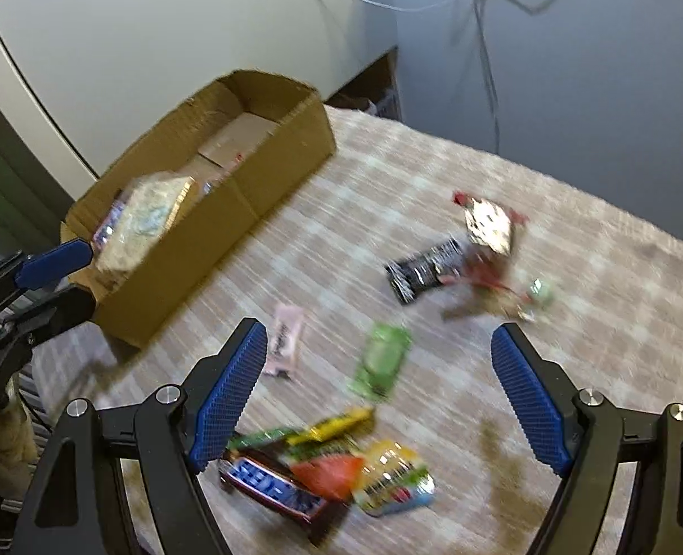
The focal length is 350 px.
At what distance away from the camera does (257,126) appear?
13.80 inches

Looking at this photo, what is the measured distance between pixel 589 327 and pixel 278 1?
55.0cm

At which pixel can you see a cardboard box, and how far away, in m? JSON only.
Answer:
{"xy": [215, 210], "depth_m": 0.234}

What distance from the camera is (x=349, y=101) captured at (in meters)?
0.720

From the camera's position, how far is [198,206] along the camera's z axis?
0.220m

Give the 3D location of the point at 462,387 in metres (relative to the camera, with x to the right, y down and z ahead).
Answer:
(0.067, 0.065, 0.185)

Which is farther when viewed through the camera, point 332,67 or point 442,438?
point 332,67

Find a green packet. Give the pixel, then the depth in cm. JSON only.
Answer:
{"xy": [381, 367], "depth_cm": 19.9}

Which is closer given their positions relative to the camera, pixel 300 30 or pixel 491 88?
pixel 300 30

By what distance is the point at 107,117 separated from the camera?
31.1cm

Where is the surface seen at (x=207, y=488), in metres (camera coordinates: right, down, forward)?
(-0.090, 0.141, 0.185)

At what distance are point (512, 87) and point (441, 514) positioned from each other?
26.91 inches

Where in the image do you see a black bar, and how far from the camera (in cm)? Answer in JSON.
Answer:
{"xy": [422, 270], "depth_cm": 21.6}

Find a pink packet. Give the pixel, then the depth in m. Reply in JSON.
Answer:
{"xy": [282, 339], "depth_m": 0.228}

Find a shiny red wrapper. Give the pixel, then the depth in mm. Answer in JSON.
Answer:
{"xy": [486, 227], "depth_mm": 189}

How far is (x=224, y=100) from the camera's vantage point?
34.9 cm

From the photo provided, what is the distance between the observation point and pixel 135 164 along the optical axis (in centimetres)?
31.4

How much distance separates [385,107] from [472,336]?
70.9cm

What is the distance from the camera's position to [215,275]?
10.54 inches

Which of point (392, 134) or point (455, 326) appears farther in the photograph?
point (392, 134)

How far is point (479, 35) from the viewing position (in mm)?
489

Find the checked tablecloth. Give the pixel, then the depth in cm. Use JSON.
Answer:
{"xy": [627, 328], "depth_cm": 16.4}

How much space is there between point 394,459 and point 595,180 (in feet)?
2.280
